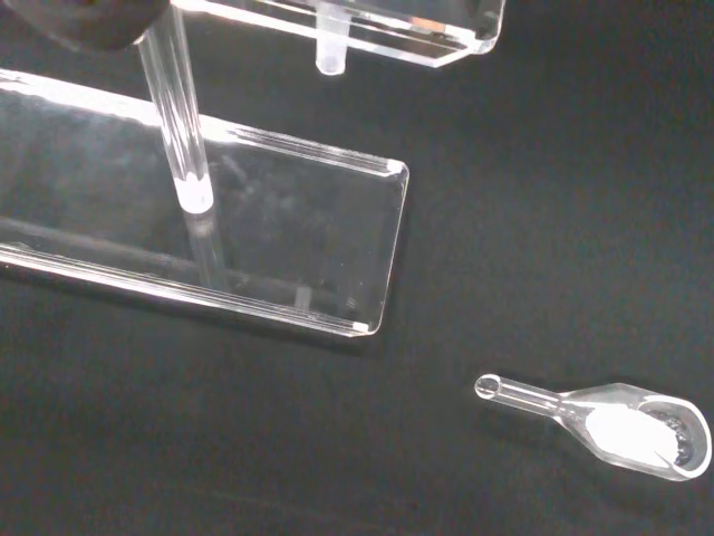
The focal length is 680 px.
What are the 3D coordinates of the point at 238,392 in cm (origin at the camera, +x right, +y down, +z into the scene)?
(-5.4, 5.5, 30.1)

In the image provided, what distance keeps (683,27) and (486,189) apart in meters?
0.178

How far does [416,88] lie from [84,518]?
265 mm

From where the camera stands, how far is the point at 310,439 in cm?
29.7

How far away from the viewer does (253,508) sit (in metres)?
0.284

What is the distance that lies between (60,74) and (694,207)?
339mm

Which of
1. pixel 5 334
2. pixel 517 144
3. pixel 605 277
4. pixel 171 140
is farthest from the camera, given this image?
pixel 517 144

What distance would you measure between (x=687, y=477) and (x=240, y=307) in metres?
0.214

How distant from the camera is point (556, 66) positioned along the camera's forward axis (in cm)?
39.4

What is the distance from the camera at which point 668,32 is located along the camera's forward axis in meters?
0.414

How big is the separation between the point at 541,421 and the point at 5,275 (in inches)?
9.88

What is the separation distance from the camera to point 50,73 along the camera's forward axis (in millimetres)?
352

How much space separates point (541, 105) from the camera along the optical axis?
1.253ft

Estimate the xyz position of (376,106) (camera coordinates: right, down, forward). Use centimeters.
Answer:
(0.9, -8.8, 36.9)

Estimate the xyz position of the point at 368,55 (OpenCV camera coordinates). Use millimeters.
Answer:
(5, -119, 381)

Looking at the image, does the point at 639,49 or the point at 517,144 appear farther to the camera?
the point at 639,49

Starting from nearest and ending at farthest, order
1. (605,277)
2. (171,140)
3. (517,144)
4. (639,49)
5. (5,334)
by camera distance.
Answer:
(171,140), (5,334), (605,277), (517,144), (639,49)

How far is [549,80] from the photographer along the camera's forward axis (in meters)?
0.389

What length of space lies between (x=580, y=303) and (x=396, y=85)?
15.2cm

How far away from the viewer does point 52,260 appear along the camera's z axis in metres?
0.314

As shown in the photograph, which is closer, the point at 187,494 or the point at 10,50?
the point at 187,494

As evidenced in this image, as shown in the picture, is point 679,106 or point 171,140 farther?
point 679,106

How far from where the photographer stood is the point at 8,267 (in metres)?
0.311
